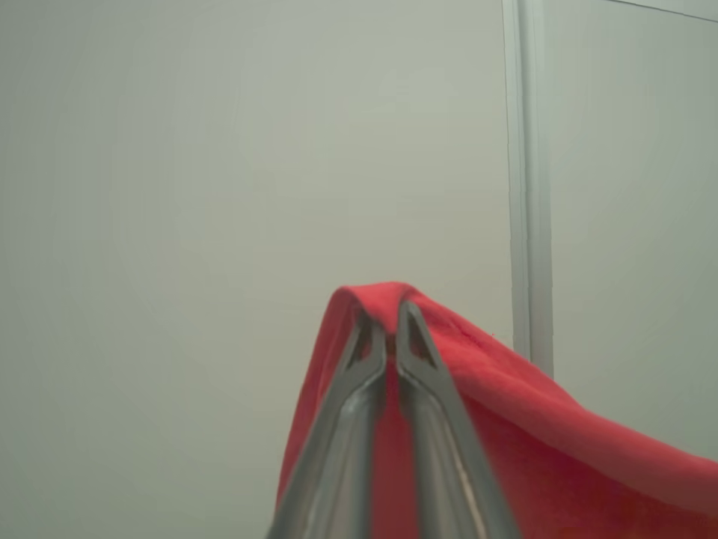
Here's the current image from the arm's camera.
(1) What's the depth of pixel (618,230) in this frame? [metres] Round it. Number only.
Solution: 0.51
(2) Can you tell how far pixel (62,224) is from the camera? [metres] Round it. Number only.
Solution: 0.44
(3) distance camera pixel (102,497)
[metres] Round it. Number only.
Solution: 0.43
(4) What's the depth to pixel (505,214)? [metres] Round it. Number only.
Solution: 0.50
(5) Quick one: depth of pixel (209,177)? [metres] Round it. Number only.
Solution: 0.47
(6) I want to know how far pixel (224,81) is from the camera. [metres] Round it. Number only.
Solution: 0.46
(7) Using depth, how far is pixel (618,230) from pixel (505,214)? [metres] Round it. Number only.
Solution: 0.18
